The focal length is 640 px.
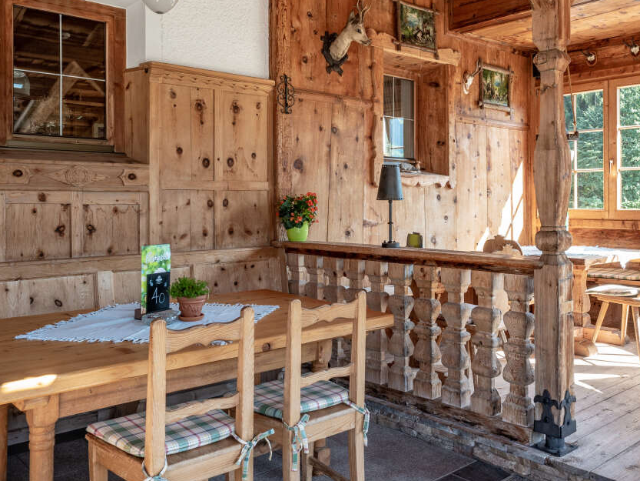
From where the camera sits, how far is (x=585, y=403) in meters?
3.65

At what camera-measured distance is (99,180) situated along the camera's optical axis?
382 centimetres

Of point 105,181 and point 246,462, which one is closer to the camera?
point 246,462

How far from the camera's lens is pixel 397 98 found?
583 centimetres

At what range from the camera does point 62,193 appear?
371 cm

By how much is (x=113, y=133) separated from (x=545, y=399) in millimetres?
2990

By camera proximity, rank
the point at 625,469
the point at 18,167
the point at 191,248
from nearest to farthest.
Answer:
1. the point at 625,469
2. the point at 18,167
3. the point at 191,248

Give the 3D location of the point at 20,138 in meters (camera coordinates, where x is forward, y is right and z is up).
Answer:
(3.77, -1.66, 0.58)

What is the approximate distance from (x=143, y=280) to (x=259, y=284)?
1759 mm

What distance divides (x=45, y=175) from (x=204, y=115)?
1.03 meters

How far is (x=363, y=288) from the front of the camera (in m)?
3.74

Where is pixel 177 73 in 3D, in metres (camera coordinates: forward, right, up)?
(4.03, -0.87, 1.04)

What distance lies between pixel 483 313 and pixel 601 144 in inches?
157

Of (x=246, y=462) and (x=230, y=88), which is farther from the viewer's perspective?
(x=230, y=88)

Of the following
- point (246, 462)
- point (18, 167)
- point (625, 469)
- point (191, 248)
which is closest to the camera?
point (246, 462)

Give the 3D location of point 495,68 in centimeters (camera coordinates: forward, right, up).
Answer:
(615, 176, 172)

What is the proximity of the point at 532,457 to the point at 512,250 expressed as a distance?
213 cm

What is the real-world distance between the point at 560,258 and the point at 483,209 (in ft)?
10.8

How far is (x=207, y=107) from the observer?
13.8 ft

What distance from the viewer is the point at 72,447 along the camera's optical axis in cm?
362

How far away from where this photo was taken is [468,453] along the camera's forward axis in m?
3.20

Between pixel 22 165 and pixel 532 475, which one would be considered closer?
pixel 532 475

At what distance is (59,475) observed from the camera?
128 inches
